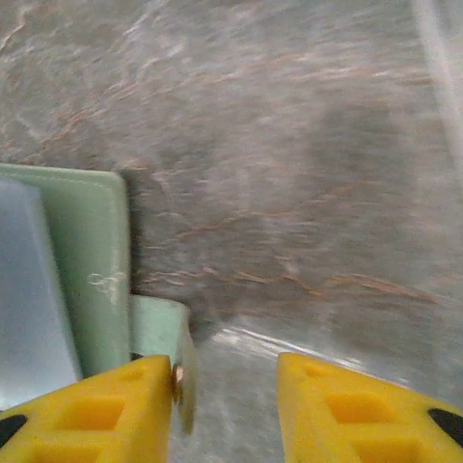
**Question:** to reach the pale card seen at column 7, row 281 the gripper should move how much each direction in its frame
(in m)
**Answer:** 0.065 m to the left / 0.009 m up / 0.026 m forward

